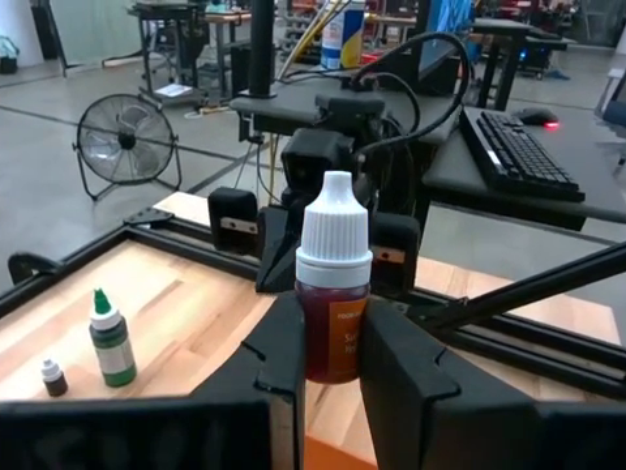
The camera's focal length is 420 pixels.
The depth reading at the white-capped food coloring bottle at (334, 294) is 0.3 feet.
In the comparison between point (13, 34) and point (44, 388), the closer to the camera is point (44, 388).
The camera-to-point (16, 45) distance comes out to 15.9 feet.
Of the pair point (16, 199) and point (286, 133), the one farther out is point (16, 199).
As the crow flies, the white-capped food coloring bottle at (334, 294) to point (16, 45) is 20.8 feet.
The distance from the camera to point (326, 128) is 1.3 feet.
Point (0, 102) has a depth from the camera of 13.3 feet.
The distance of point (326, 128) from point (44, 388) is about 1.3 feet.
